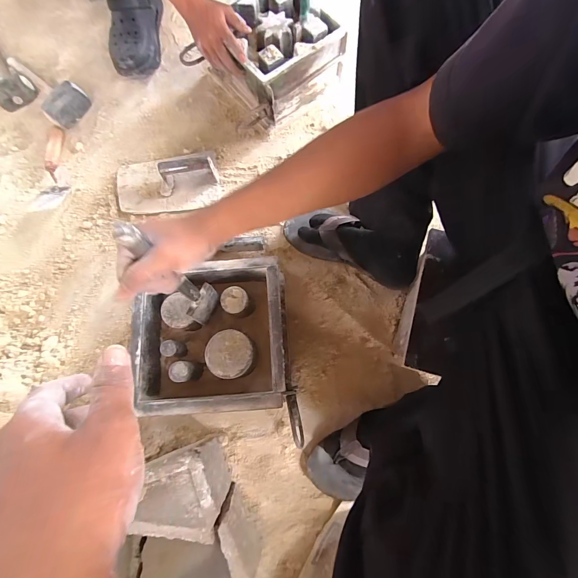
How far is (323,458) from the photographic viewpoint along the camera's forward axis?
53.8 cm

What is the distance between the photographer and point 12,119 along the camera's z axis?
0.765m

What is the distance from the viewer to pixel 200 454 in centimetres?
47.6

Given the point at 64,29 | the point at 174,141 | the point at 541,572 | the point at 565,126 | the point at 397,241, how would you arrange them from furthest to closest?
the point at 64,29 > the point at 174,141 > the point at 397,241 > the point at 565,126 > the point at 541,572

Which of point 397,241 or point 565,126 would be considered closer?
point 565,126

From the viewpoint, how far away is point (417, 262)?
0.558 metres

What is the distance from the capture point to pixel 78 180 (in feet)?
2.348

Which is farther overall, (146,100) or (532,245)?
(146,100)

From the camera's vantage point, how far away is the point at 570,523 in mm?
215

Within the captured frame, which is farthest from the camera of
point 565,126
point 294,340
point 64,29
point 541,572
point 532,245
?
point 64,29

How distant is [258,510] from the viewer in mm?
532

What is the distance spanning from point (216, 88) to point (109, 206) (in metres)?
0.381

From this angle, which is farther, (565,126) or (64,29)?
(64,29)

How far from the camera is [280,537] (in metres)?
0.526

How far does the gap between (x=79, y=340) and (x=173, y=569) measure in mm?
426

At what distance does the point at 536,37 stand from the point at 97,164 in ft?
2.663

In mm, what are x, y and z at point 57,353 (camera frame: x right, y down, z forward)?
(-448, 124, 601)

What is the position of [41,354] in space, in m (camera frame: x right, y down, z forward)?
(-0.468, 0.124, 0.588)

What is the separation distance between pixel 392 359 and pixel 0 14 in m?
1.268

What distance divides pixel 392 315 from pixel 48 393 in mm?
549

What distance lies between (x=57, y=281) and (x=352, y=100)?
2.539 ft

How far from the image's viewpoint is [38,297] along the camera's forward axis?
0.630 m

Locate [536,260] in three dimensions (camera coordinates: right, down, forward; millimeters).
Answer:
(230, -27, 289)
